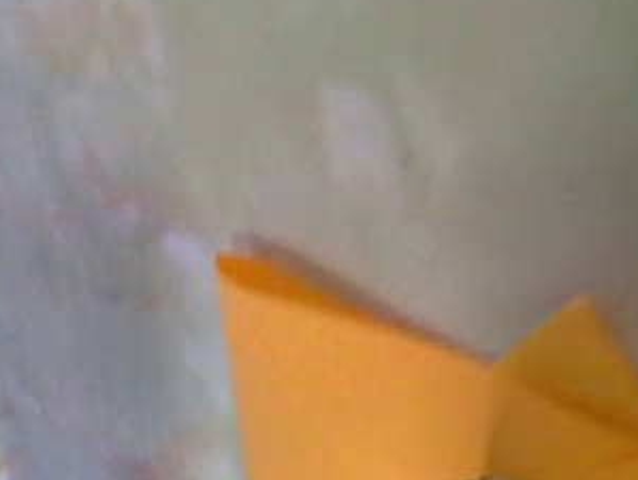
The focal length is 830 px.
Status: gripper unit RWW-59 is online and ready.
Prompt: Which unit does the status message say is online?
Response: The unit that is online is RWW-59.

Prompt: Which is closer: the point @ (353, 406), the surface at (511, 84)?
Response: surface at (511, 84)

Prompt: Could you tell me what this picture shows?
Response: It is a blurry close-up of a bright orange, folded, paper-like object against a mottled grey-green surface with faint pinkish patches.

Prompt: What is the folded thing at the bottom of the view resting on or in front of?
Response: The orange folded piece is on or in front of a pale, mottled surface.

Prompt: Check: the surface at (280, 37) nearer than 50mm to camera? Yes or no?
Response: no

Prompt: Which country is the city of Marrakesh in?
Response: Marrakesh is in Morocco.

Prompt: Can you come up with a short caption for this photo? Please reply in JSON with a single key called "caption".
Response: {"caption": "Folded orange sheet against a soft, mottled background"}

